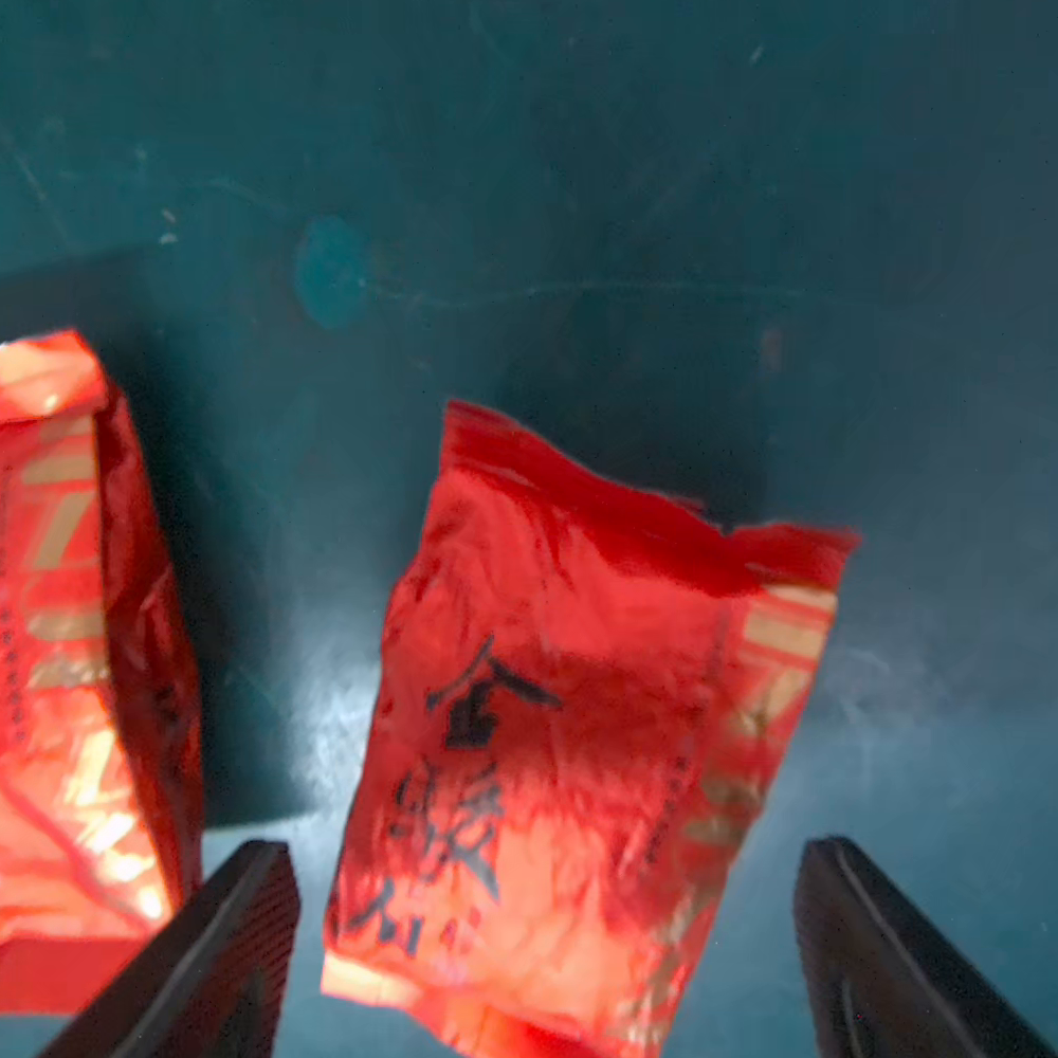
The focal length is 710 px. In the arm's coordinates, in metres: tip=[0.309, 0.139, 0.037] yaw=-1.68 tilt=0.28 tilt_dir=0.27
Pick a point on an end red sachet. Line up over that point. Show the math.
End red sachet: pixel (578, 745)
Where the gripper would land: (532, 889)
Gap right in the picture ~ 0.006 m
Gap up in the picture ~ 0.023 m
Picture right, in the arm's axes = (cos(yaw), sin(yaw)) = (cos(-1.68), sin(-1.68)) = (-0.109, -0.994)
Picture up, in the arm's axes = (-sin(yaw), cos(yaw)) = (0.994, -0.109)
Move = gap right * picture right + gap up * picture up = 0.006 * (-0.109, -0.994) + 0.023 * (0.994, -0.109) = (0.022, -0.008) m
Target = tip + move = (0.309, 0.139) + (0.022, -0.008) = (0.331, 0.131) m
Length of the move = sqrt(0.022**2 + (-0.008)**2) = 0.023 m
Already lined up (within 0.02 m)? 0.023 >= 0.02, so no
